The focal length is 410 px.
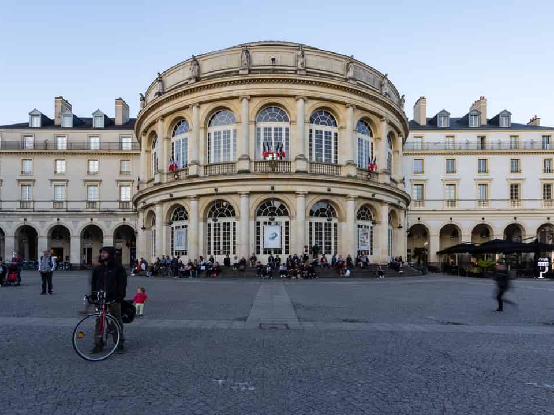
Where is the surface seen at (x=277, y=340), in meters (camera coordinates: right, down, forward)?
(0.02, 2.57, 7.86)

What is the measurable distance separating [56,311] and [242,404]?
8.70 metres

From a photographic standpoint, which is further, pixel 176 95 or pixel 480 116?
pixel 480 116

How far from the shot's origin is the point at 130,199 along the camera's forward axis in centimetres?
4821

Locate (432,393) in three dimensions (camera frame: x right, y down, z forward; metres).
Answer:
(1.92, 2.31, 5.06)

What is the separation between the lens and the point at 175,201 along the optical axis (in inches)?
1228

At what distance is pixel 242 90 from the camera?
28938 millimetres

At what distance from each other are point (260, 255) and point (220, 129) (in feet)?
31.7

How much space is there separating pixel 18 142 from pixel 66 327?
48.6 meters

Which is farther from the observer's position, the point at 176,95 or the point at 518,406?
the point at 176,95

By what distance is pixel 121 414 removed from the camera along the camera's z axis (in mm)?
4319

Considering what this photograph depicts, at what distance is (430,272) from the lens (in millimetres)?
43247

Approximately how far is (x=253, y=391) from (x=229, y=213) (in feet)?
80.9

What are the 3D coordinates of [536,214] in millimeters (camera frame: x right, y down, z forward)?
(30744, 780, 48590)

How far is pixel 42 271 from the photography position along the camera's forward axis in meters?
16.0

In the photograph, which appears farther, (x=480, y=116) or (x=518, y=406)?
(x=480, y=116)

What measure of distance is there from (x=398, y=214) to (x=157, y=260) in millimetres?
20583

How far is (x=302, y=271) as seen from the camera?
26227 millimetres

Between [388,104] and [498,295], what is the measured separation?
929 inches

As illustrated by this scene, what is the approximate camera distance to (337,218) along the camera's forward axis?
98.3ft

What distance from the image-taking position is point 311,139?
2957cm

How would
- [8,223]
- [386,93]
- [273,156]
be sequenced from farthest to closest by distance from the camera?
1. [8,223]
2. [386,93]
3. [273,156]

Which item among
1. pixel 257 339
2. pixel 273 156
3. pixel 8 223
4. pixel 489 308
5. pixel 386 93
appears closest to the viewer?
pixel 257 339
